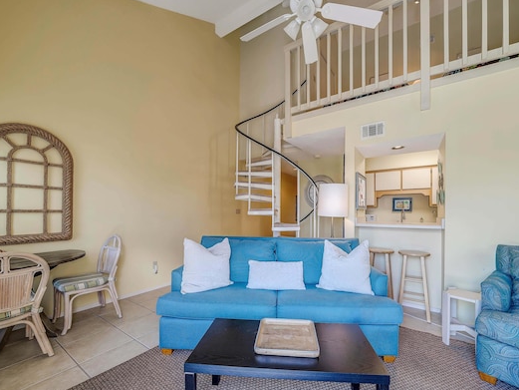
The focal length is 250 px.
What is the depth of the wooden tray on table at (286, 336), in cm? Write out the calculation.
Edges: (254, 340), (319, 344)
True size ≈ 36.9 cm
Size in pixels = √((319 - 254)² + (344 - 340)²) = 65 px
Depth = focal length · true size / size in pixels = 250 · 36.9 / 65 = 141.9 cm
